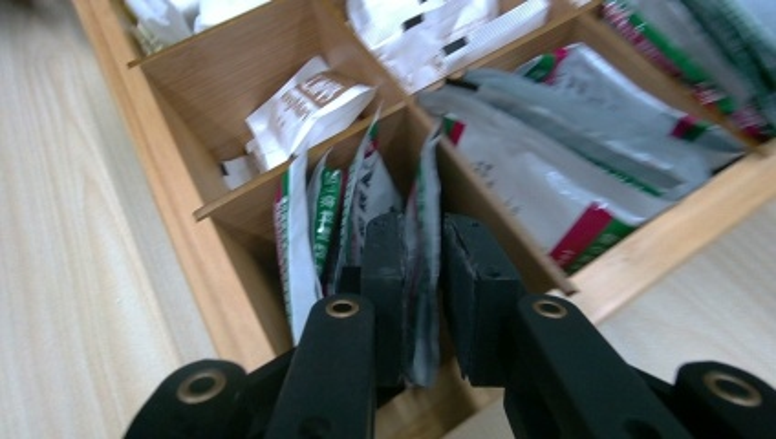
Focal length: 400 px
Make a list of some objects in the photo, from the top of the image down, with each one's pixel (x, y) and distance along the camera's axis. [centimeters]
- wooden compartment box: [185, 105]; 15.9 cm
- white paper packet: [315, 105]; 14.4 cm
- white paper packet: [238, 171]; 19.2 cm
- white paper packet: [573, 209]; 11.4 cm

